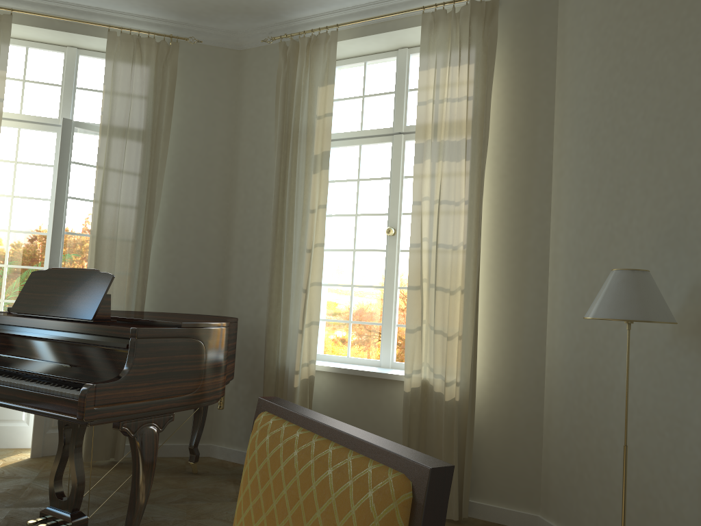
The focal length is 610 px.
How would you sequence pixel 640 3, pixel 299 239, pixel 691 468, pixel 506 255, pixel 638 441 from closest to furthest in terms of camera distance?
pixel 691 468
pixel 638 441
pixel 640 3
pixel 506 255
pixel 299 239

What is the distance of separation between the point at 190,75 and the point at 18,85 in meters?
1.44

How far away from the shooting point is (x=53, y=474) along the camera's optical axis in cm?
343

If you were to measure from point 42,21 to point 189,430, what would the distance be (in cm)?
353

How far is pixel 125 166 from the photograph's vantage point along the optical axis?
15.9 ft

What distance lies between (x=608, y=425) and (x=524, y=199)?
4.92 ft

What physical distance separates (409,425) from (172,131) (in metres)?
3.10

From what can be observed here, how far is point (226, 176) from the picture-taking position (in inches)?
206

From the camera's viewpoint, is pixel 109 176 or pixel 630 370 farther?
pixel 109 176

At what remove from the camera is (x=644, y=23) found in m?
3.19

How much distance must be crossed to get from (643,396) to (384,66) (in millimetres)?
3211

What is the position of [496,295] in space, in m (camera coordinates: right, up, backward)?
(0.97, -0.21, -4.01)

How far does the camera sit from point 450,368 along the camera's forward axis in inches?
153

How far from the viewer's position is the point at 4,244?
5.02 metres

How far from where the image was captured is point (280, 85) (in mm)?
4844

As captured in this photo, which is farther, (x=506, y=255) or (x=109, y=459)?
(x=109, y=459)

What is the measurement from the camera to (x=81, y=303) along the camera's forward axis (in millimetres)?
3213

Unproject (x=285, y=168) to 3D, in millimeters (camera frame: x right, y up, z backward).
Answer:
(-506, 736, -4745)

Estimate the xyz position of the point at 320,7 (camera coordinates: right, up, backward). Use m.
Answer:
(-0.23, 1.97, -4.69)

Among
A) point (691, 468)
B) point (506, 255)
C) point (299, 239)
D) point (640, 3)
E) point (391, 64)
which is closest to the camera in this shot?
point (691, 468)

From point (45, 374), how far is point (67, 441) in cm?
51

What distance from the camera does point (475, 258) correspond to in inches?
157

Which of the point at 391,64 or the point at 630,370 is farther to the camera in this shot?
the point at 391,64
